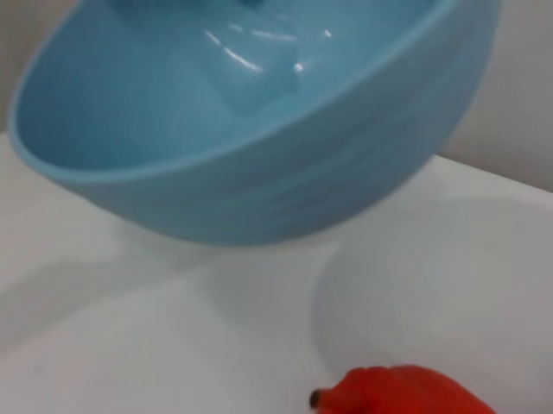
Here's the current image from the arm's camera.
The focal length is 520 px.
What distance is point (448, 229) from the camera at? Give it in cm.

approx. 30.9 cm

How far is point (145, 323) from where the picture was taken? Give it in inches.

approx. 11.6 in

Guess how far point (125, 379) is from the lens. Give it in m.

approx. 0.268 m

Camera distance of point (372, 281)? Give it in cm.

approx. 28.6 cm

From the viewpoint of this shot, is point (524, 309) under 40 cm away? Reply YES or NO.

YES

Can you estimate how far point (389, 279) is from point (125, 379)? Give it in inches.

approx. 5.8 in

